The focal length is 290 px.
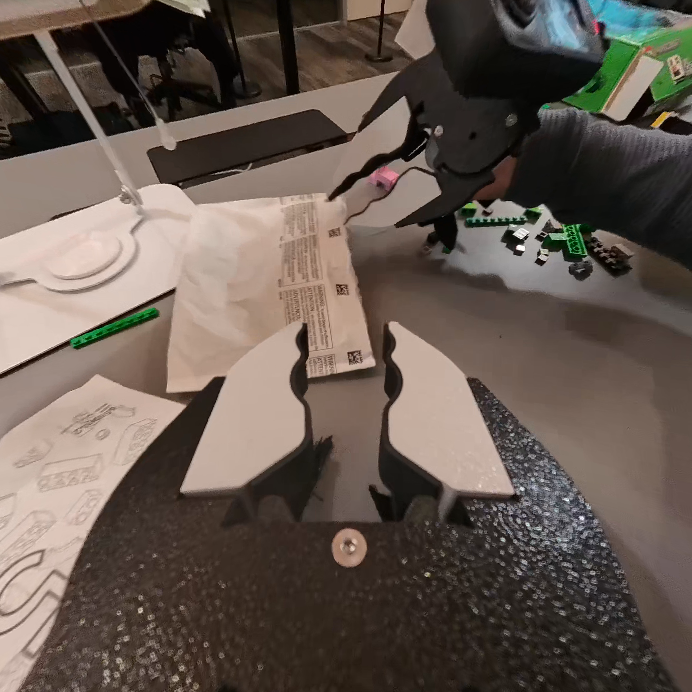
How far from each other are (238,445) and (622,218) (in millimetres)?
305

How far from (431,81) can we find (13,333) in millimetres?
362

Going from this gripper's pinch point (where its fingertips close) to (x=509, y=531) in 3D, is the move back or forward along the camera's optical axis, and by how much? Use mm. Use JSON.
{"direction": "back", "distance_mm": 88}

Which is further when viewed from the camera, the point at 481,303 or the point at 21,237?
the point at 21,237

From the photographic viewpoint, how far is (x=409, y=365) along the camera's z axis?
0.10m

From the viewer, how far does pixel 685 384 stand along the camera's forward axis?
216 millimetres

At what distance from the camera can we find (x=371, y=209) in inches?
9.28

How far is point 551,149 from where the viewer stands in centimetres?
20.7

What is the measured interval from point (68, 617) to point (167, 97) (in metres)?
2.52

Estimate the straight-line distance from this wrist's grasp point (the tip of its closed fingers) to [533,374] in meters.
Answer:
0.16

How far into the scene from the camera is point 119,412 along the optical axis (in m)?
0.19

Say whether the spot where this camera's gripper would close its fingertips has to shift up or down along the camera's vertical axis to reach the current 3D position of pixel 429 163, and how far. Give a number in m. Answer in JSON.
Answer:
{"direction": "up", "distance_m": 0.134}

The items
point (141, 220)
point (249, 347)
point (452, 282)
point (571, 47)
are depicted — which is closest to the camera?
point (571, 47)

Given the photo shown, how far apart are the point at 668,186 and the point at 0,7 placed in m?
0.41

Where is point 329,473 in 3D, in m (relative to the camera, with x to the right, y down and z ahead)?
(-0.010, 0.081, 0.184)

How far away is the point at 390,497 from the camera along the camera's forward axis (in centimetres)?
17.7

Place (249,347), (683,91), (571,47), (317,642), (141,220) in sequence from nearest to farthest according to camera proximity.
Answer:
(317,642) < (571,47) < (249,347) < (141,220) < (683,91)

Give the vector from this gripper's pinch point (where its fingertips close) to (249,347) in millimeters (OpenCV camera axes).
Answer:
(-72, 10, 72)

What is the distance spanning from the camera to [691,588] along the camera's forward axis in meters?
0.15

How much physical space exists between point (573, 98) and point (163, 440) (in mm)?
683

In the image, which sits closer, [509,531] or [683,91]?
[509,531]

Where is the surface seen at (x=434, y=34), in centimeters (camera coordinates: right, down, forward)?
(3.6, -12.7, 11.8)

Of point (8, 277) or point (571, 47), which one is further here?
point (8, 277)

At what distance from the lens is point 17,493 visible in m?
0.15

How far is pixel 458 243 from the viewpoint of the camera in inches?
11.63

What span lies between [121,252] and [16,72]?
5.718 feet

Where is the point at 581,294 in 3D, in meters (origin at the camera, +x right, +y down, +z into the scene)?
(0.212, -0.046, 0.261)
